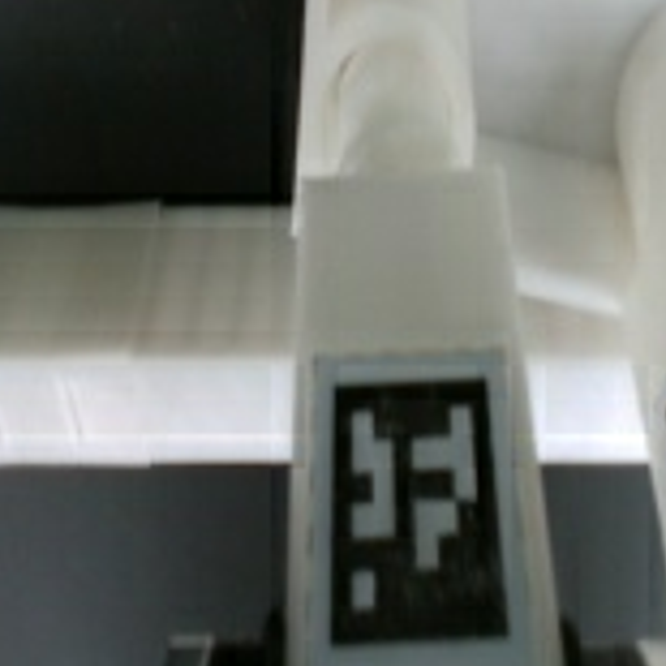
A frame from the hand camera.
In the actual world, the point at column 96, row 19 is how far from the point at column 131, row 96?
12 mm
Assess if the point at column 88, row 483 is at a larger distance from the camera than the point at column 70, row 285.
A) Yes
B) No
A
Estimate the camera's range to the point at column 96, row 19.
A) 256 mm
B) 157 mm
B
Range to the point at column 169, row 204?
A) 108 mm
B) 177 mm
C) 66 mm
B
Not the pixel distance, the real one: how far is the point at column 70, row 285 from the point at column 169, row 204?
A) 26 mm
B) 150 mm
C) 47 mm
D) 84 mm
A
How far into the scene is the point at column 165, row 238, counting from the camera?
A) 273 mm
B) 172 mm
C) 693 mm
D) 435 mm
B
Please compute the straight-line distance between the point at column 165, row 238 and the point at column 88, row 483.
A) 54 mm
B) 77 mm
B
